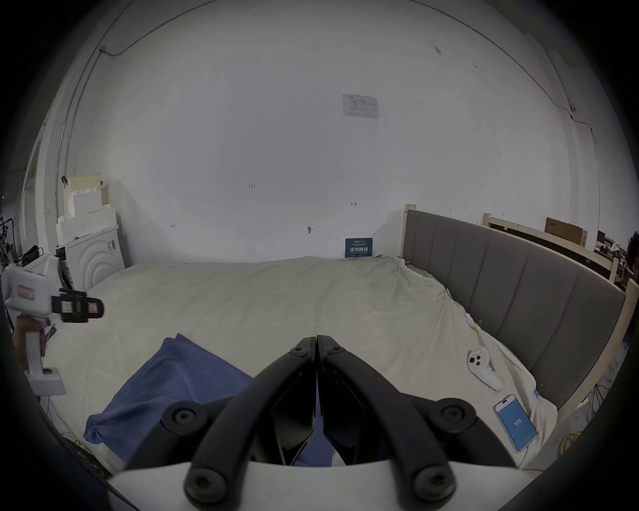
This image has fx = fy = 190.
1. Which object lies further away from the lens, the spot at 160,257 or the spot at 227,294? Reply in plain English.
It would be the spot at 160,257.
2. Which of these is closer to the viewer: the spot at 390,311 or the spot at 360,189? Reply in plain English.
Looks like the spot at 390,311.
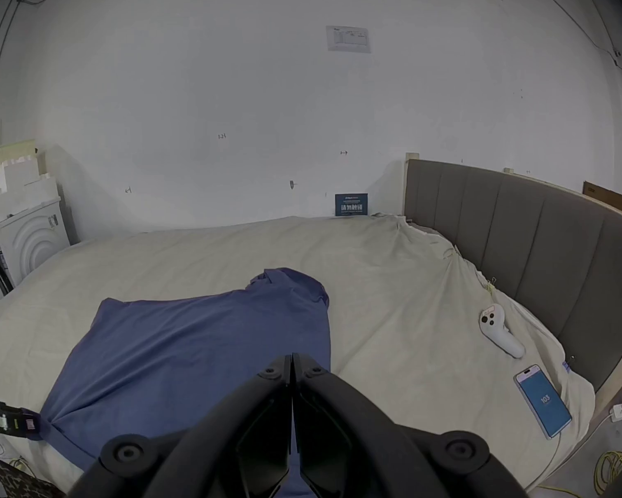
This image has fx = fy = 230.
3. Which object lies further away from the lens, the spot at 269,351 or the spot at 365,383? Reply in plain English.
It would be the spot at 269,351.
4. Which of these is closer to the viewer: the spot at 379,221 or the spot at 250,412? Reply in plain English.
Looks like the spot at 250,412.
